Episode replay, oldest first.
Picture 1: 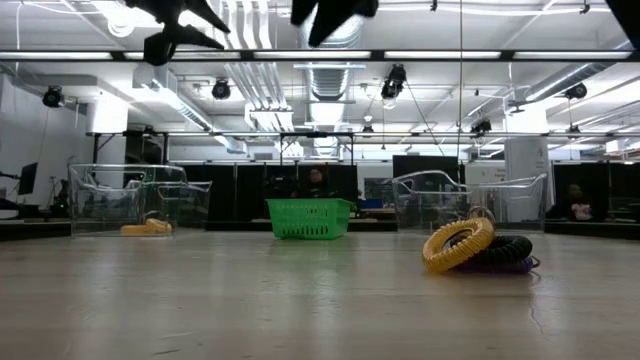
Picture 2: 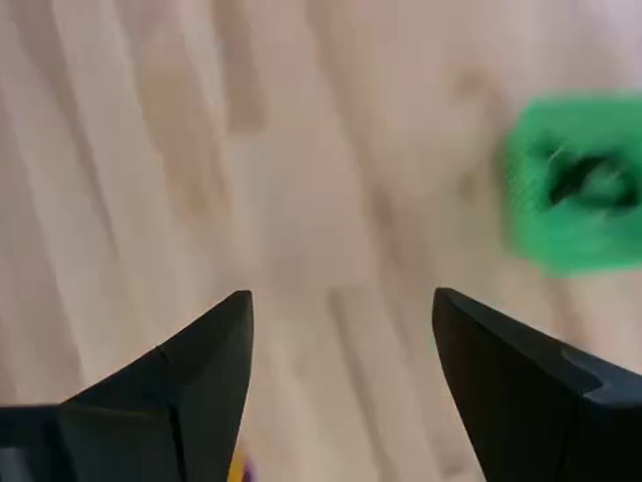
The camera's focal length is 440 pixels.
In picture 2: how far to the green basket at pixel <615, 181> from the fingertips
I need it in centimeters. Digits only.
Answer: 32.6
